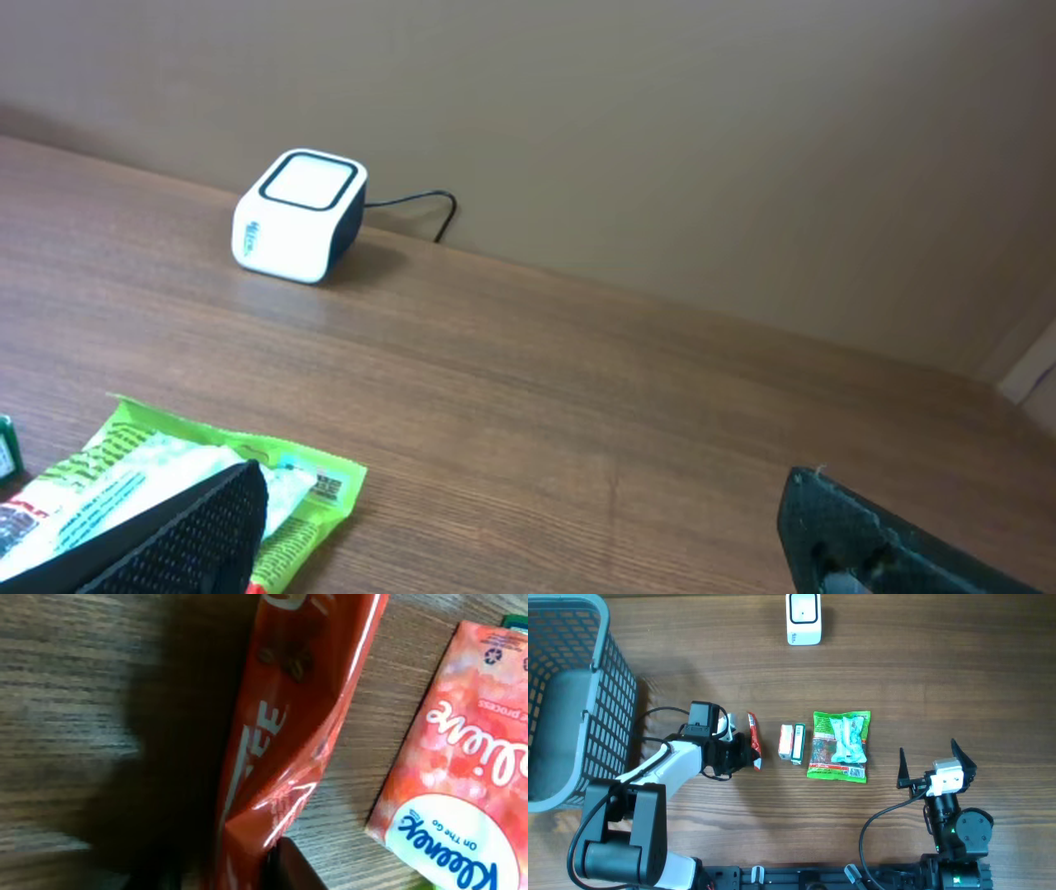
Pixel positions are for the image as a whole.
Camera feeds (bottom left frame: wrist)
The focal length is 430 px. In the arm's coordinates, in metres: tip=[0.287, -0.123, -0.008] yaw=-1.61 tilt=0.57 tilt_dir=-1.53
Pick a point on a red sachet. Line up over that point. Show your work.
Red sachet: at (304, 670)
Spot straight below the gripper: (221, 861)
Offset right in the picture ≈ 0.009 m
Offset up in the picture ≈ 0.046 m
Picture right, in the arm's axes = (cos(yaw), sin(yaw)) = (cos(-1.61), sin(-1.61)) = (-0.039, -0.999)
Picture up, in the arm's axes = (-sin(yaw), cos(yaw)) = (0.999, -0.039)
Move = offset right * picture right + offset up * picture up = 0.009 * (-0.039, -0.999) + 0.046 * (0.999, -0.039) = (0.046, -0.011) m
Goal = tip + move = (0.287, -0.123) + (0.046, -0.011) = (0.333, -0.134) m
Length of the move = sqrt(0.046^2 + (-0.011)^2) = 0.047 m
Lined up already (within 0.02 m)? 0.047 >= 0.02, so no
